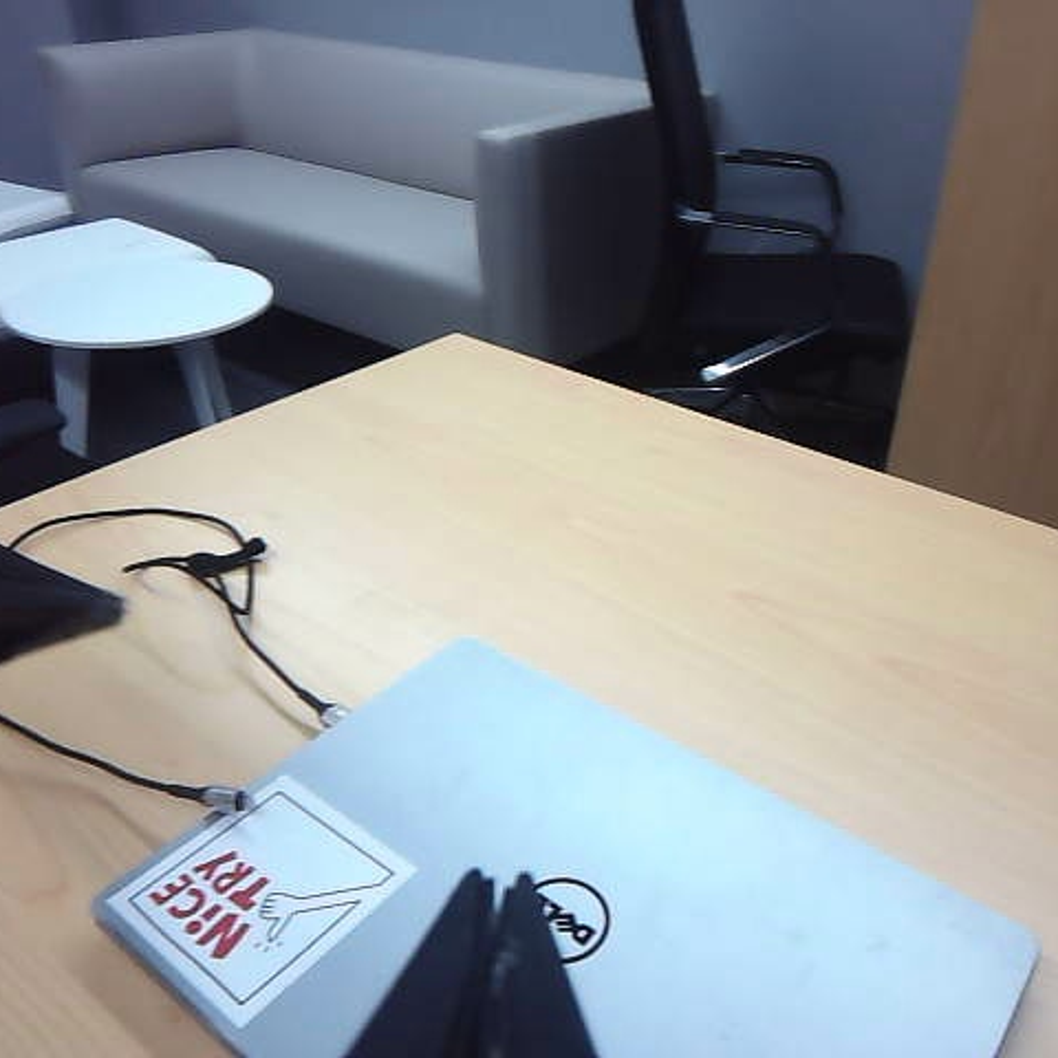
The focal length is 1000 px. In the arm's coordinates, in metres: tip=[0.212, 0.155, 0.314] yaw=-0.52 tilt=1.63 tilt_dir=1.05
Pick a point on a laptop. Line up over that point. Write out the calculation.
Laptop: at (717, 880)
Spot straight below the gripper: below the image
Gap right in the image ≈ 0.072 m
Gap up in the image ≈ 0.243 m
Image right, in the arm's axes = (cos(yaw), sin(yaw)) = (cos(-0.52), sin(-0.52)) = (0.868, -0.497)
Image up, in the arm's axes = (-sin(yaw), cos(yaw)) = (0.497, 0.868)
Move = gap right × image right + gap up × image up = 0.072 × (0.868, -0.497) + 0.243 × (0.497, 0.868) = (0.183, 0.175) m
Target = tip + move = (0.212, 0.155) + (0.183, 0.175) = (0.395, 0.330) m
Length of the move = √(0.183² + 0.175²) = 0.253 m
Lined up already (within 0.02 m)? 0.253 ≥ 0.02, so no
